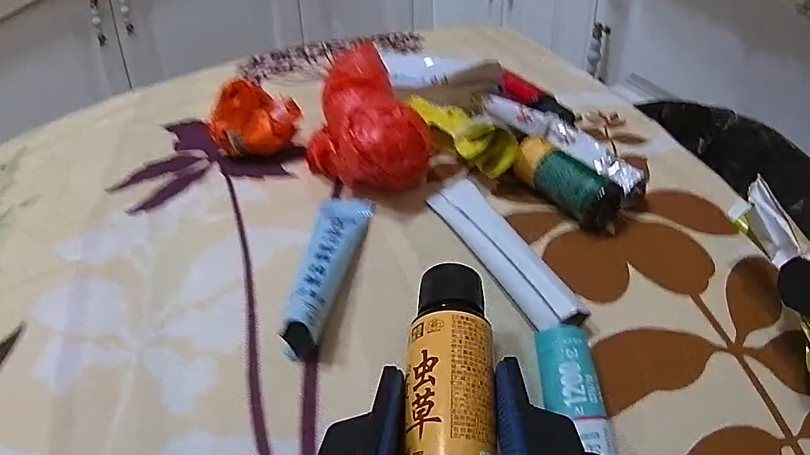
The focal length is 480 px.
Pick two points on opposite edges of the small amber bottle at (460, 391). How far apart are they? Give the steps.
True size: about 2.0 cm
Endpoints: (406, 393), (492, 390)
Size in pixels = sqrt((492 - 406)^2 + (393 - 390)^2) = 86 px
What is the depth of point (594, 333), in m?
0.16
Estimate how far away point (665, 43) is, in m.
0.58
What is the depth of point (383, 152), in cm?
19.5
